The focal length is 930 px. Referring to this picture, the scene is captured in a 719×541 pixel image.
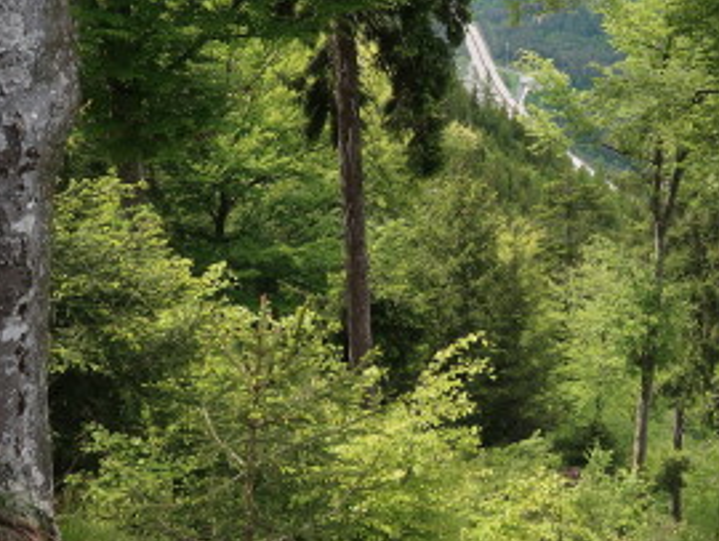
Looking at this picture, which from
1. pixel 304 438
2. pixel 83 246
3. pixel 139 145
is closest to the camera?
pixel 304 438

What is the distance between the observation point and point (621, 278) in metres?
21.3

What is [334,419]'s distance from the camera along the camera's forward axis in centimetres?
438

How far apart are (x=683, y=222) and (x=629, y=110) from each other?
9.96m

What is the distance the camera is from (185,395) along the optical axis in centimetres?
415

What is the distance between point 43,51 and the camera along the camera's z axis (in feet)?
15.3

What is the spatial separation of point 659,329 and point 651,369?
62.9 inches

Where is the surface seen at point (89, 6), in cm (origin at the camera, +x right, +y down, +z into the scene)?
(-214, -217, 815)

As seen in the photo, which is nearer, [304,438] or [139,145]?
[304,438]

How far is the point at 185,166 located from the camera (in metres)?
18.1

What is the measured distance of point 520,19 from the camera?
390 inches

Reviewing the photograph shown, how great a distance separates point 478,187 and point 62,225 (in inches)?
791

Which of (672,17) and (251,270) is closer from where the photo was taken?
(672,17)

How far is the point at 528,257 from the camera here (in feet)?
90.1

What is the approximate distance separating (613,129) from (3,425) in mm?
10603

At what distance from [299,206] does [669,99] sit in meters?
10.4

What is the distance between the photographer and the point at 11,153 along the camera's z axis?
4615 mm

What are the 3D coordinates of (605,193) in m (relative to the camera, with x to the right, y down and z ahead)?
(11.83, -3.72, 43.47)

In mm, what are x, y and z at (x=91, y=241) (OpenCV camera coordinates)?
(-1976, -232, 7640)

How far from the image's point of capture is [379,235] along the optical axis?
22.4 meters

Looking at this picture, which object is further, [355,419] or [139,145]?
[139,145]

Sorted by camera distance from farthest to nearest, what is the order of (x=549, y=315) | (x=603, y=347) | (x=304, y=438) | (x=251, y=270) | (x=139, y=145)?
(x=549, y=315), (x=603, y=347), (x=251, y=270), (x=139, y=145), (x=304, y=438)

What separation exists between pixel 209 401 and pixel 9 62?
1784 millimetres
